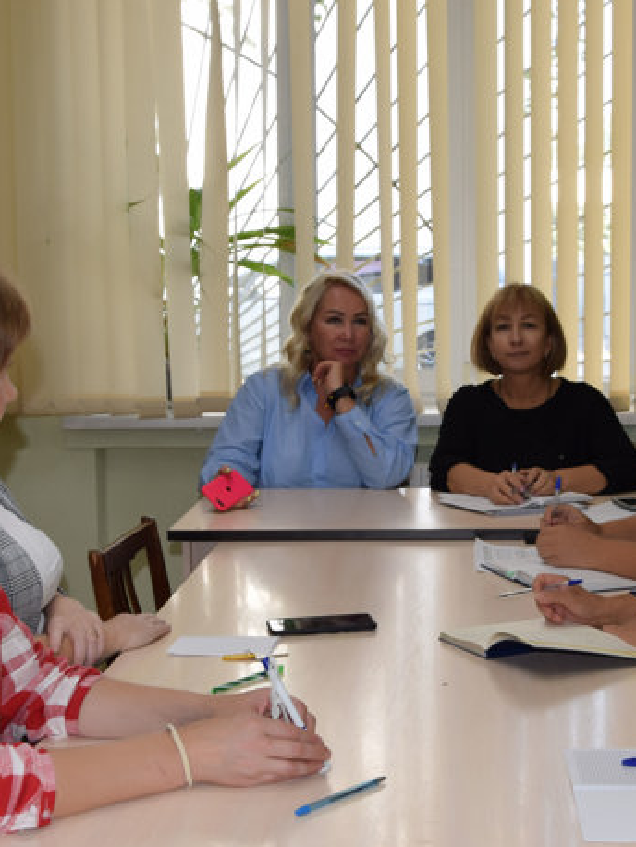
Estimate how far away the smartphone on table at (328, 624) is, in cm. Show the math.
Edges: (267, 628), (376, 622)
Real span ≈ 19.0 cm
Span in the image = sqrt((376 - 267)^2 + (628 - 622)^2) = 109 px
Focal length ≈ 1270 px
Depth = focal length * real span / span in the image = 1270 * 19.0 / 109 = 221.4 cm
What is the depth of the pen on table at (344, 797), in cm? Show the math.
Edges: (294, 815), (386, 778)
Real span ≈ 11.2 cm
Span in the image = sqrt((386 - 294)^2 + (815 - 778)^2) = 99 px
Depth = focal length * real span / span in the image = 1270 * 11.2 / 99 = 143.7 cm
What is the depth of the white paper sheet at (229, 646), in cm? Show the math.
Edges: (170, 646), (276, 646)
Real span ≈ 17.5 cm
Span in the image = 276 - 170 = 106 px
Depth = focal length * real span / span in the image = 1270 * 17.5 / 106 = 209.7 cm
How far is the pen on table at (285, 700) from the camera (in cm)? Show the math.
Edges: (265, 656), (305, 730)
Real span ≈ 10.3 cm
Span in the image = sqrt((305 - 265)^2 + (730 - 656)^2) = 84 px
Depth = focal length * real span / span in the image = 1270 * 10.3 / 84 = 155.7 cm
